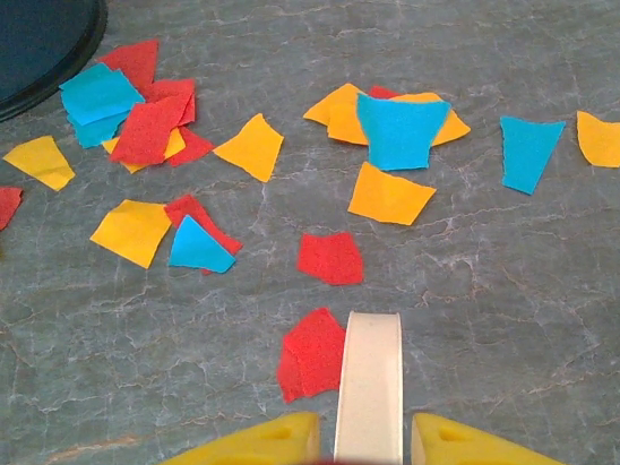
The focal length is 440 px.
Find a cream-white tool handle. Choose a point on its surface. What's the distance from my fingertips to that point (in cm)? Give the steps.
Where the fingertips would meet: pixel (368, 434), depth: about 9.3 cm
Cream-white tool handle: pixel (371, 379), depth: about 15.9 cm
Ahead = object depth - fingertip depth = 15.9 - 9.3 = 6.6 cm
Right of the fingertips: about 0.1 cm
Down from the fingertips: about 0.5 cm
Straight-line distance = sqrt(ahead^2 + right^2 + down^2) = sqrt(6.6^2 + 0.1^2 + 0.5^2) = 6.6 cm
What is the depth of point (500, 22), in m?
0.389
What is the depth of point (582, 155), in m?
0.322
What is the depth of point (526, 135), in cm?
33.2
